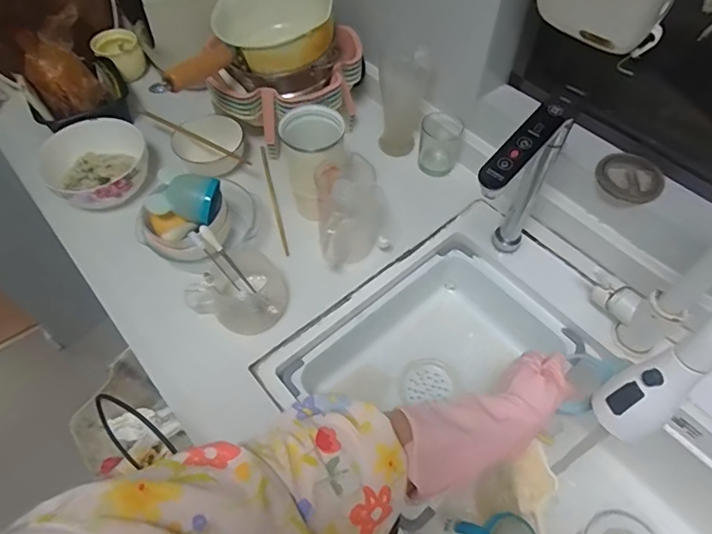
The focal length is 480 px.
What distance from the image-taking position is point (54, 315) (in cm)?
146.2

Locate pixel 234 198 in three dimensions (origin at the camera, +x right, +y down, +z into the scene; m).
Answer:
(-0.204, -0.114, 0.811)

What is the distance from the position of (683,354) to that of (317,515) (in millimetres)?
276

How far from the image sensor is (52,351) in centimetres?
148.0

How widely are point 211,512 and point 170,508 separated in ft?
0.07

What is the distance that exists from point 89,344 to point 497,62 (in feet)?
4.64

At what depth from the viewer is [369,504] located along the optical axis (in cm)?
33.8

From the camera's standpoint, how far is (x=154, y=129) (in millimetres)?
858

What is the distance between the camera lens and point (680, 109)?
64.6cm

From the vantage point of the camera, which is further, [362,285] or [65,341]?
[65,341]

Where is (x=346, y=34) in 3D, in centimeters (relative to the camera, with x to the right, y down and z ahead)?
(-1.6, -37.4, 78.0)

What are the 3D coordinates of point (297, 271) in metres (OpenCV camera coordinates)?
(-0.086, 0.007, 0.710)

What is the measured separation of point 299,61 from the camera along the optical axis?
0.74m

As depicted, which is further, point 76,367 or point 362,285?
point 76,367

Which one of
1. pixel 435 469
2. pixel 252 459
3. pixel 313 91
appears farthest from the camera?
pixel 313 91

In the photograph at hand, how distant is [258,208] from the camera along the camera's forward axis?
0.70 meters

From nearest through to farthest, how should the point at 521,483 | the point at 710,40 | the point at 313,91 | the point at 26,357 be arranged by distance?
the point at 521,483 < the point at 710,40 < the point at 313,91 < the point at 26,357

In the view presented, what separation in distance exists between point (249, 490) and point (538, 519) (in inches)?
11.28

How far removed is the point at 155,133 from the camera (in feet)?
2.82

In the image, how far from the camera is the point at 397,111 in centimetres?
78.5

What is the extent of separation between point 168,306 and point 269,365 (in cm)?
17.8

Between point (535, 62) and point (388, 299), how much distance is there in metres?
0.41

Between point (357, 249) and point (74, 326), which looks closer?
point (357, 249)
